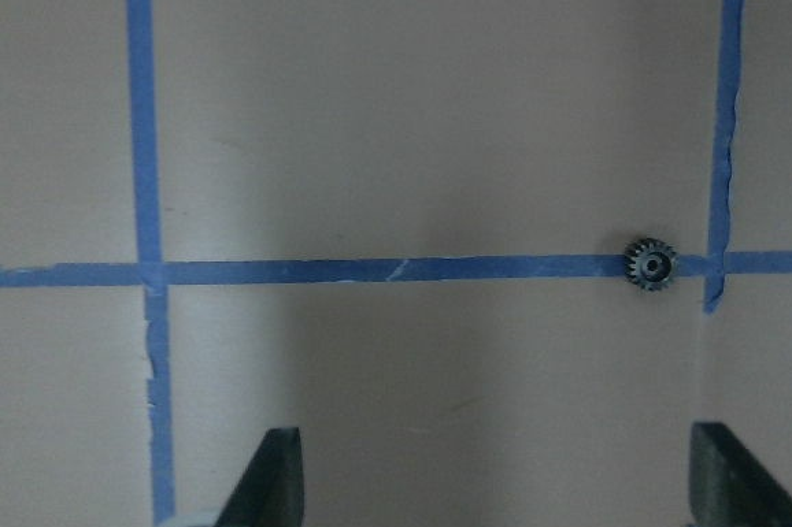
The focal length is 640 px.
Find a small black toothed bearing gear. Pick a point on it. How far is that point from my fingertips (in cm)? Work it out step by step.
Where the fingertips would meet: pixel (491, 438), depth ≈ 16.0 cm
Small black toothed bearing gear: pixel (650, 259), depth ≈ 27.5 cm
Ahead = object depth - fingertip depth = 27.5 - 16.0 = 11.5 cm
Right of the fingertips ≈ 7.8 cm
Down from the fingertips ≈ -3.6 cm
Distance = √(ahead² + right² + down²) = √(11.5² + 7.8² + (-3.6)²) = 14.4 cm
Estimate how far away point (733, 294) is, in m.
0.282
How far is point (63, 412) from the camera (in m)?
0.278
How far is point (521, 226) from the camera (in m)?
0.275
